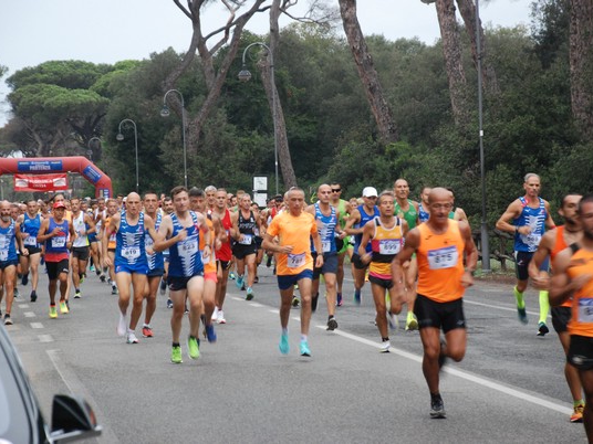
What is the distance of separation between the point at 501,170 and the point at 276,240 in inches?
702

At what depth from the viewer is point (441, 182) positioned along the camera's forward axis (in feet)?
105

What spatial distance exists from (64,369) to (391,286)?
386 centimetres

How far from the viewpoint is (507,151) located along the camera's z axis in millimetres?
30674

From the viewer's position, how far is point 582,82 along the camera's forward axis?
2772 centimetres

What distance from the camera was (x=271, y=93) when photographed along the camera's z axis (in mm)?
49804

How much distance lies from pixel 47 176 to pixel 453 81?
33.2m

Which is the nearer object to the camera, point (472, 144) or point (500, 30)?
point (472, 144)

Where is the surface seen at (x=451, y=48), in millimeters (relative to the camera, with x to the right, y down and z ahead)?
(4475, -5016, 33834)

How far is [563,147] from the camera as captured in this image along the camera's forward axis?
2964cm

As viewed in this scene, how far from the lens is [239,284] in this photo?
24707 mm

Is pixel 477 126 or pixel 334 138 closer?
pixel 477 126

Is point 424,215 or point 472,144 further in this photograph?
point 472,144

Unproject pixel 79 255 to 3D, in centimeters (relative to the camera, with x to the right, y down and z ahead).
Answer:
(-446, 69, 2403)

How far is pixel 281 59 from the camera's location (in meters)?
76.6

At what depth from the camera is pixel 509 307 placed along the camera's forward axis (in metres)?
18.4

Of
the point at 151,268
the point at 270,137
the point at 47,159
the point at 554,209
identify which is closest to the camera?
the point at 151,268

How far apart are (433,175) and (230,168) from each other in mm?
31018

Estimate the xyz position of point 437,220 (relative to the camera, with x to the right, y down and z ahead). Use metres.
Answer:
(1.08, -0.01, 9.04)

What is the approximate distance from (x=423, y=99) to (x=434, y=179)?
34500 mm

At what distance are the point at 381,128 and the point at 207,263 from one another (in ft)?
95.0

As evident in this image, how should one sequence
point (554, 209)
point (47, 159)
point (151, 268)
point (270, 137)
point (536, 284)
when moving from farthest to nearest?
point (270, 137) > point (47, 159) > point (554, 209) > point (151, 268) > point (536, 284)

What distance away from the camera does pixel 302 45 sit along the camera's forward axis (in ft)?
256
